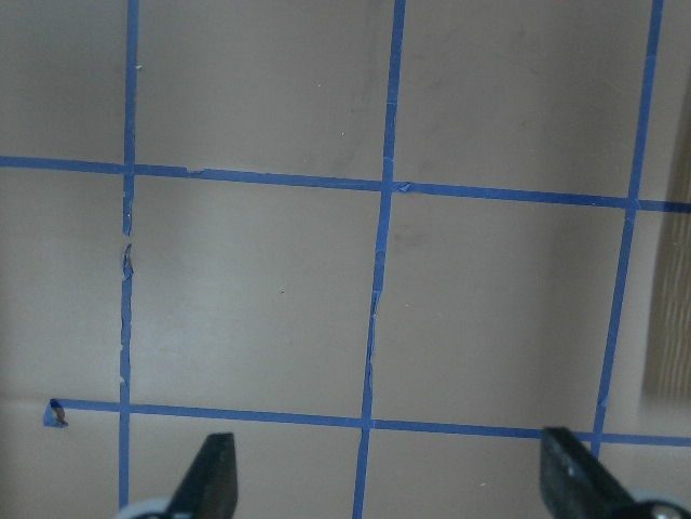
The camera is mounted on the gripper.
- range to the spot at [310, 230]: 48.1 centimetres
- the spot at [238, 311] depth (from camera): 49.2 centimetres
- lens-to-spot at [584, 69] distance: 46.2 centimetres
- the spot at [129, 180] observed depth: 47.4 centimetres
- distance camera to the spot at [153, 450]: 51.2 centimetres
- viewer distance to the spot at [100, 185]: 47.4 centimetres
- Distance (the spot at [153, 450], the spot at [478, 336]): 35.1 centimetres
- sensor-to-spot at [478, 336] distance: 49.7 centimetres
